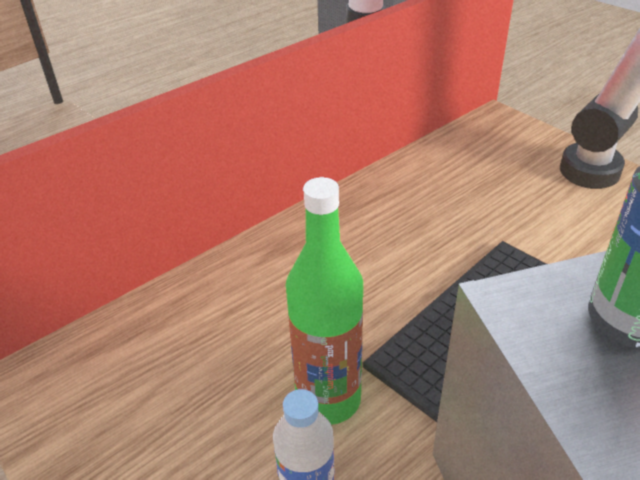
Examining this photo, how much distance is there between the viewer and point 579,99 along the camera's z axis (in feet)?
8.956

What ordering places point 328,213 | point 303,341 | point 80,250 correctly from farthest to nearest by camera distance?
point 80,250
point 303,341
point 328,213

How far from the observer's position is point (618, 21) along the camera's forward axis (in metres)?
3.314

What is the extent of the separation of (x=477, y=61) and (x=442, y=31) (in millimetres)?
137

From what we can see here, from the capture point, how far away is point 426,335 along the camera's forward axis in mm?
795

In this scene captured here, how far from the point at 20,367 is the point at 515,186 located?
2.523 ft

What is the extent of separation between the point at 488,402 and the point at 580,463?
11.5cm

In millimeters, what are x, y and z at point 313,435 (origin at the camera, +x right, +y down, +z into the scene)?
(-6, 170, 564)

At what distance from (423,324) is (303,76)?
380 mm

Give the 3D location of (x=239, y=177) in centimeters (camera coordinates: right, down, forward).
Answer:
(-11.5, -8.9, 92.0)

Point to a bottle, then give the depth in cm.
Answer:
[326, 309], 60.1 cm

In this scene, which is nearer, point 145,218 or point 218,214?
point 145,218

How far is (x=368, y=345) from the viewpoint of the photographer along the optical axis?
0.808 m

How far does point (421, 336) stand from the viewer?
79.4 centimetres

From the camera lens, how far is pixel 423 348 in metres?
0.780

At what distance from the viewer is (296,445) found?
564mm

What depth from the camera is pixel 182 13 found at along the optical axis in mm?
3566
